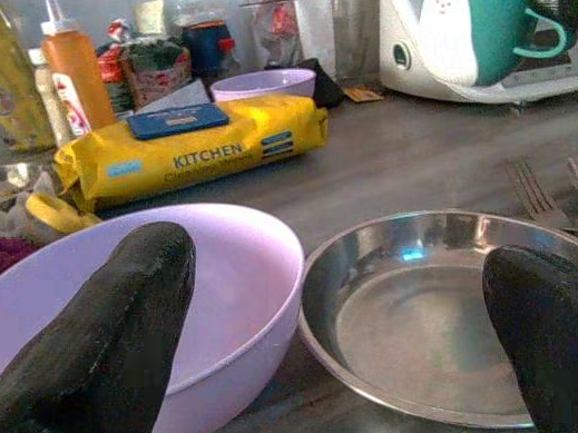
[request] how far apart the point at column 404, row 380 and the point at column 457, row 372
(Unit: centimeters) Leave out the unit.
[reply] 2.3
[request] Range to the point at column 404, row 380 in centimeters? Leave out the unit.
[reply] 19.4
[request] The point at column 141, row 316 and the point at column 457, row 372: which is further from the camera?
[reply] point at column 457, row 372
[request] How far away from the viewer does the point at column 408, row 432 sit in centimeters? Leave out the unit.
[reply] 16.3
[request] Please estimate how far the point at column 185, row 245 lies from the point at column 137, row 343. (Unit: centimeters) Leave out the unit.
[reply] 2.9
